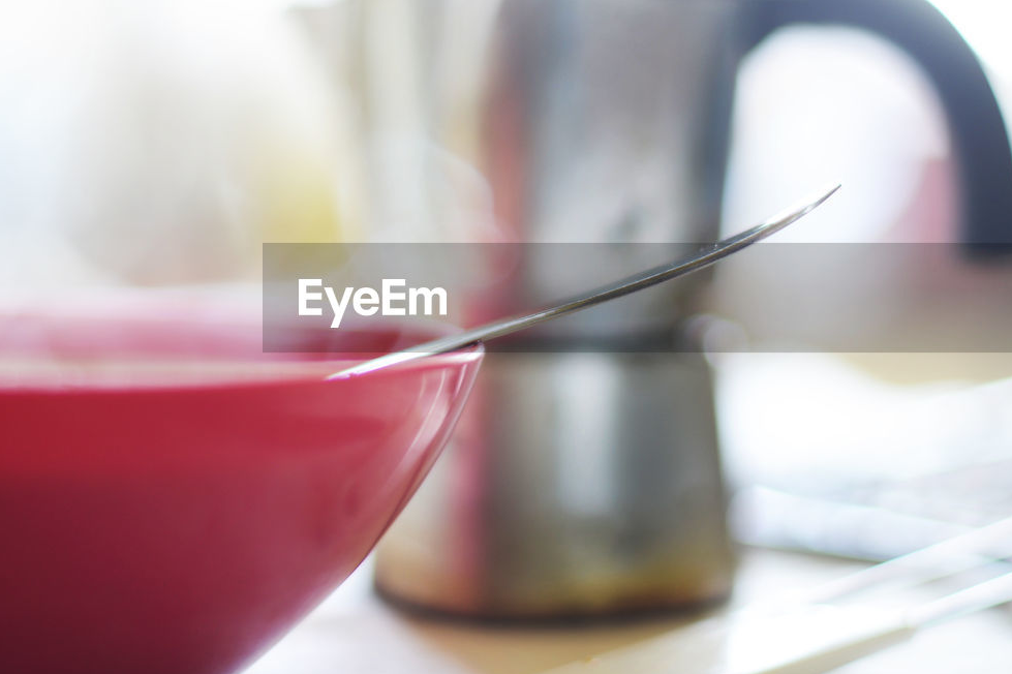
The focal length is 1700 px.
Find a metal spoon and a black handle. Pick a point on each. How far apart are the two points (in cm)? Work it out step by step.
Metal spoon: at (593, 296), depth ≈ 32.4 cm
Black handle: at (942, 70), depth ≈ 44.9 cm
Offset in the image plane ≈ 11.8 cm
Depth offset = 44.9 - 32.4 = 12.5 cm
Total distance = √(offset in the image plane² + depth offset²) = √(11.8² + 12.5²) = 17.2 cm
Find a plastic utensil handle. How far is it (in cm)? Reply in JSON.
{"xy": [693, 672], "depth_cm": 35.0}
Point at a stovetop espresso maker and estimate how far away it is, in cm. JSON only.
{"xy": [596, 173], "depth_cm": 42.5}
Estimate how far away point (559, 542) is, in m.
0.415
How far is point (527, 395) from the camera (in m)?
0.421
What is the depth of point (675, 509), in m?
0.423
